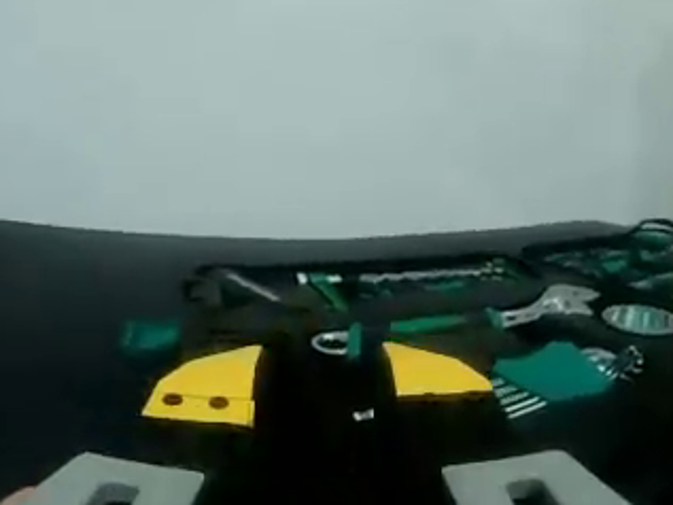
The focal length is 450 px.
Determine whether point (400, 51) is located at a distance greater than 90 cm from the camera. Nope
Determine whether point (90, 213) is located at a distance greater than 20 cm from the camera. Yep
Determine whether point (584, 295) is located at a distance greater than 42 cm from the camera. Nope
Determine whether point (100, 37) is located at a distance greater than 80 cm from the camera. Nope
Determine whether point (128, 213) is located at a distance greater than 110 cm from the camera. Nope
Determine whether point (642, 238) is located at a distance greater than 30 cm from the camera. Yep
